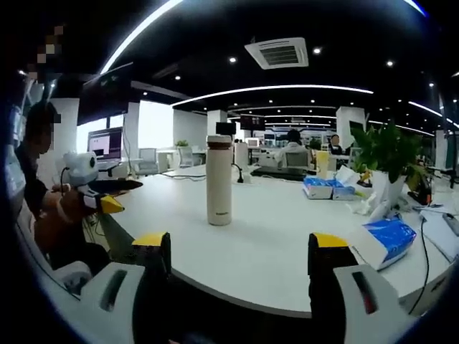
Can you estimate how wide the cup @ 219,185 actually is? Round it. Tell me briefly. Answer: A gripper closing on the cup @ 219,185 needs an opening of about 6 cm.
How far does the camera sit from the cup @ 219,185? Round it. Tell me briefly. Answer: The estimated depth of the cup @ 219,185 from the camera is 36 cm.
